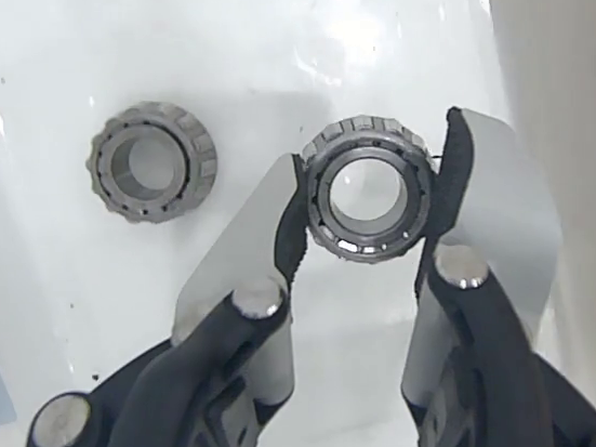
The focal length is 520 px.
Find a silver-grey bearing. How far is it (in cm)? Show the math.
Pixel: (156, 198)
Edges: (98, 194), (206, 132)
Span in the image = √((206 − 98)² + (194 − 132)²) = 125 px
Actual span ≈ 3.7 cm
Distance from the camera = focal length × actual span ÷ span in the image = 520 × 3.7 ÷ 125 = 15.4 cm
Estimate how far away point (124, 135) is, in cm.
15.7
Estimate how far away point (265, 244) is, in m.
0.101
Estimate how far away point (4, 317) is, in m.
0.177
